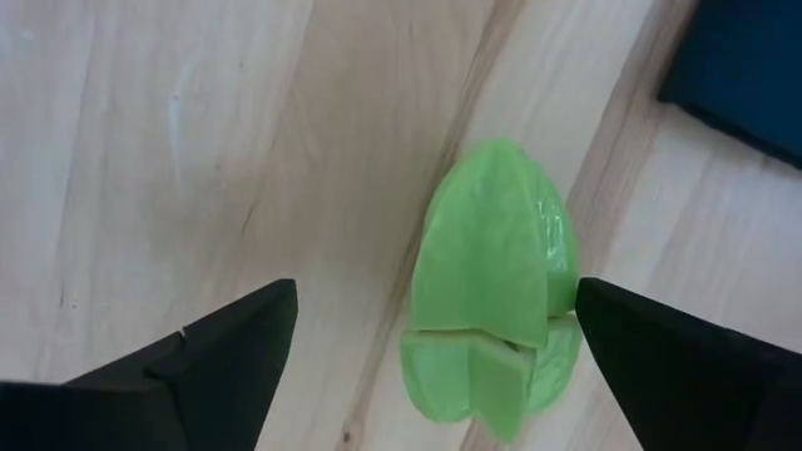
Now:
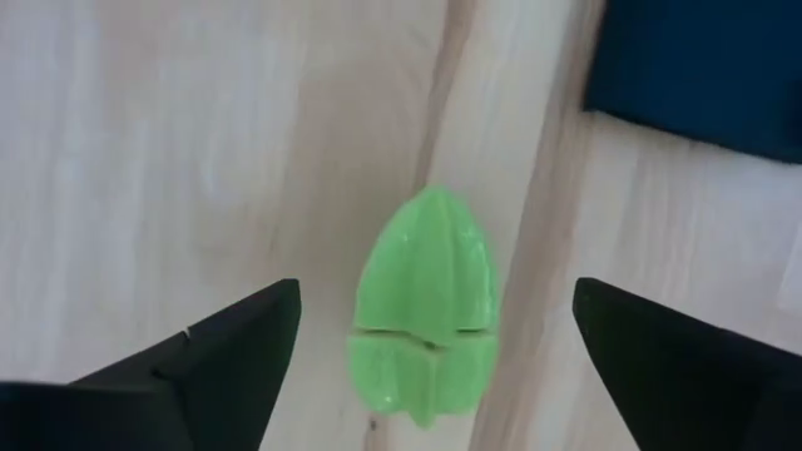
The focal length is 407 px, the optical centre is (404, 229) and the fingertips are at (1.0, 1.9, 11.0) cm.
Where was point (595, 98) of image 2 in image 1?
[674, 88]
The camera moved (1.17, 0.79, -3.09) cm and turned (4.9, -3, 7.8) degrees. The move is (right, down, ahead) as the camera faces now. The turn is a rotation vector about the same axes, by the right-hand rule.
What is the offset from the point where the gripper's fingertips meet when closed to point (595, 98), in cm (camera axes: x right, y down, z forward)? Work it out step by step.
Same point in image 1: (674, 88)
Lens distortion: small
Without the rotation = (674, 88) rotated by (-4.9, 3, -7.8) degrees = (677, 85)
Disparity in x = 677 - 595 = 82 px
Pixels from centre = 677 - 404 = 273 px
Depth = (focal length * move right - pixels from centre * move ahead) / disparity = (407 * 1.17 - 273 * (-3.09)) / 82 = (476.19 - (-843.57)) / 82 = 1319.76 / 82 = 16.1 cm
Right of the camera = (x - centre x) * depth / focal length = (595 - 404) * 16.1 / 407 = 7.6 cm
Down from the camera = (y - centre y) * depth / focal length = (98 - 229) * 16.1 / 407 = -5.2 cm
From the fingertips = (right, down, depth) - fingertips = (7.6, -5.2, 16.1) - (1.0, 1.9, 11.0) = (6.6, -7.1, 5.1) cm
Would the fingertips close on that exact spot? no
